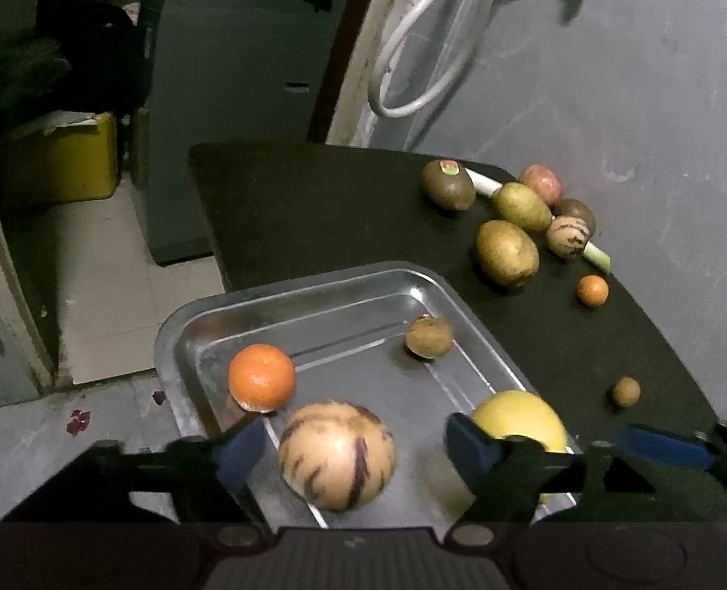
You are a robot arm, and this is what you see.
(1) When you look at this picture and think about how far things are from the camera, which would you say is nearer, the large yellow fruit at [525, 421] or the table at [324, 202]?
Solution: large yellow fruit
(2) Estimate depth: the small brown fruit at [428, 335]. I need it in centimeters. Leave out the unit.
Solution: 23.7
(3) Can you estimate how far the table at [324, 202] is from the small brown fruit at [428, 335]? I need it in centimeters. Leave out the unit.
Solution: 17.0
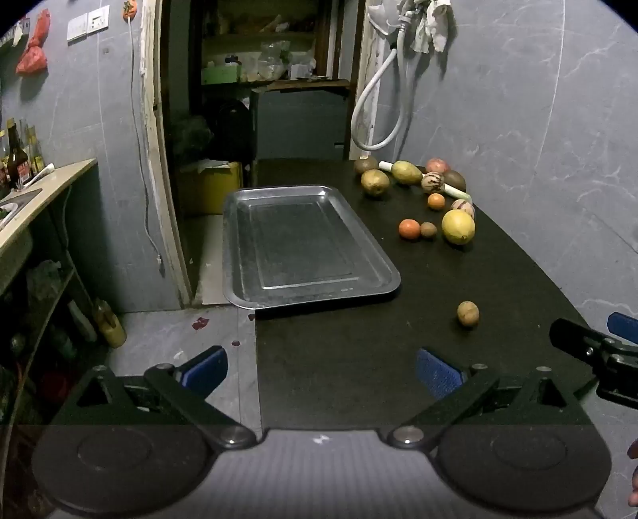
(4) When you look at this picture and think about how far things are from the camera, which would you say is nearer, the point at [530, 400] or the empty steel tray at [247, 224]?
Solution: point at [530, 400]
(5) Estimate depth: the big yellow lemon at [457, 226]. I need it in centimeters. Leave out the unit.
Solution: 41.7
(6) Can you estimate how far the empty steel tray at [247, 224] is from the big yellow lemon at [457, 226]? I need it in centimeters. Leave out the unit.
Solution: 32.4
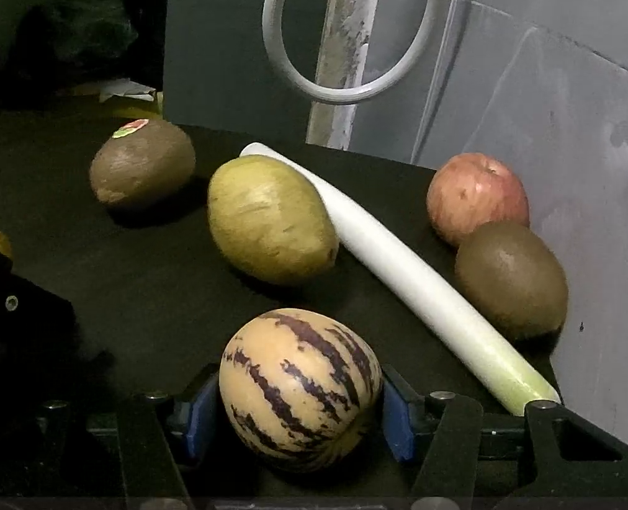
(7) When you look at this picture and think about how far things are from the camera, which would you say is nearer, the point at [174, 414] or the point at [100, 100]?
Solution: point at [174, 414]
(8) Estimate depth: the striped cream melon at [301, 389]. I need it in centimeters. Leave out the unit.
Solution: 11.0
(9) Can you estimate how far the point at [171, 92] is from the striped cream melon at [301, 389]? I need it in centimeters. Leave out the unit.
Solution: 99.6
